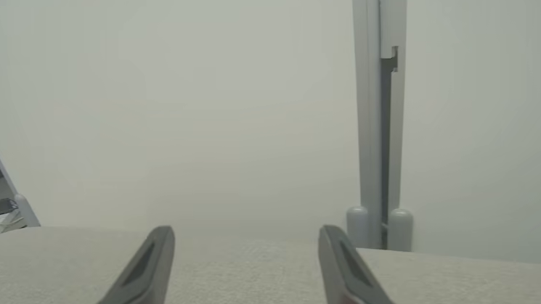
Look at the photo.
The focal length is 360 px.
Measured from the camera, the farther of the surface at x=505, y=201 and the surface at x=340, y=293 is the surface at x=505, y=201.
Along the camera's viewing axis, the surface at x=276, y=167 is 26.6 in out.
Between the surface at x=133, y=175 and the surface at x=426, y=43, the nearer to the camera turns out to be the surface at x=426, y=43.
The direct distance between the surface at x=229, y=151 and the surface at x=133, y=175 works out to 10.5 in.
The photo places the surface at x=229, y=151 at a depth of 27.5 in.
The photo places the surface at x=452, y=156 at a depth of 22.2 in.
The straight-line distance between the surface at x=452, y=156 and the surface at x=276, y=167 is 11.2 in.
